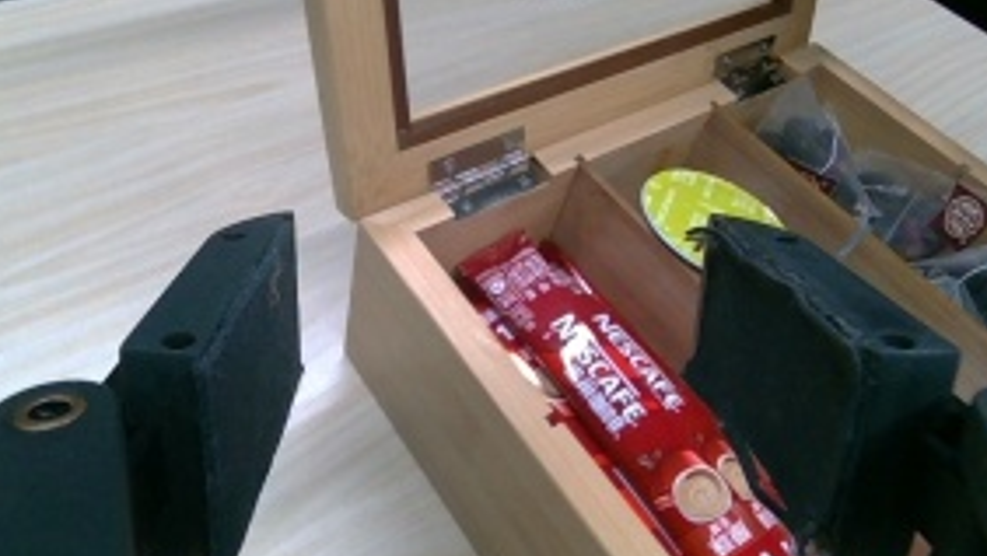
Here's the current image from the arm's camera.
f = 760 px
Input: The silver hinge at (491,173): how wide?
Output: 18 millimetres.
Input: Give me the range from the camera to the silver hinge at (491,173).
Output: 246 millimetres.
